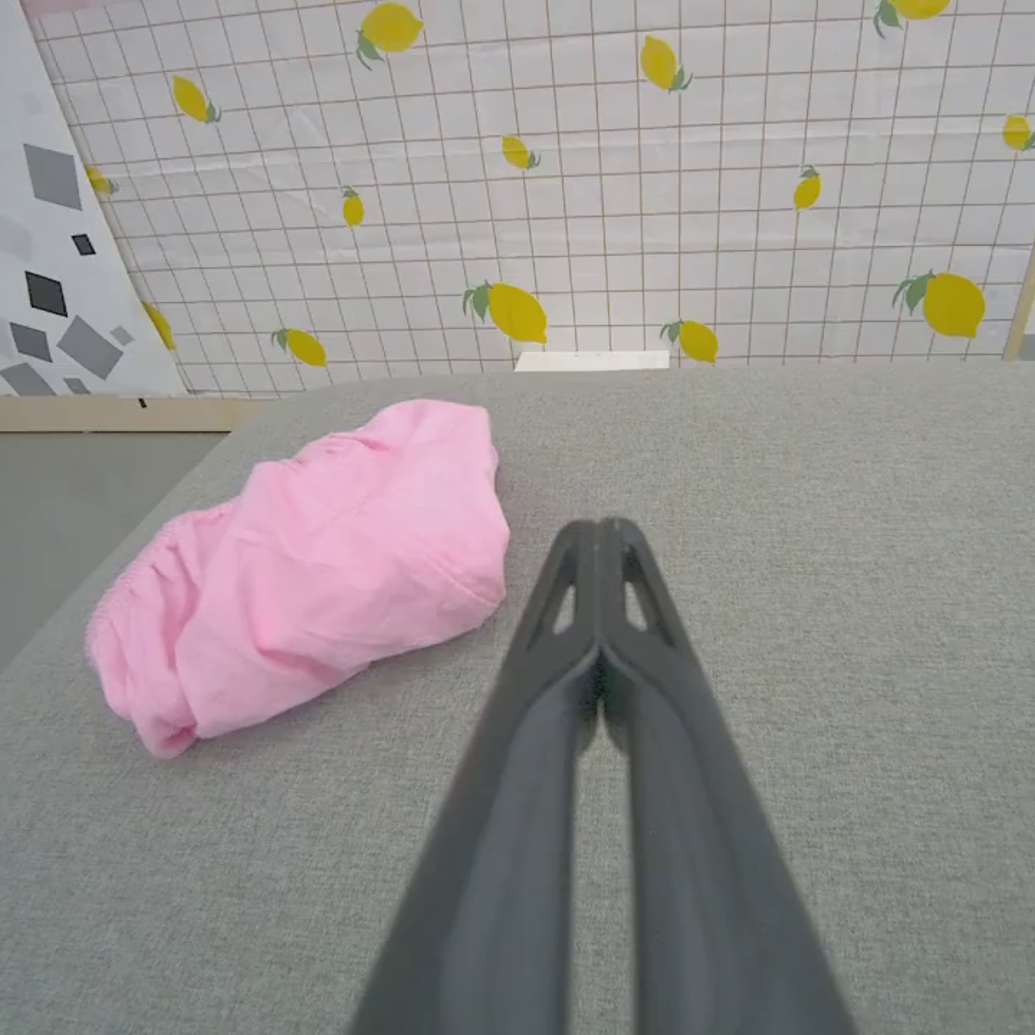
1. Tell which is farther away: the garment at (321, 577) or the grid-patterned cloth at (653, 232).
grid-patterned cloth
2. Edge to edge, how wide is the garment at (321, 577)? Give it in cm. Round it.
9
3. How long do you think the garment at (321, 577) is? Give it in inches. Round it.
6
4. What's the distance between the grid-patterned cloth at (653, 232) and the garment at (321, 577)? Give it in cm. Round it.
78
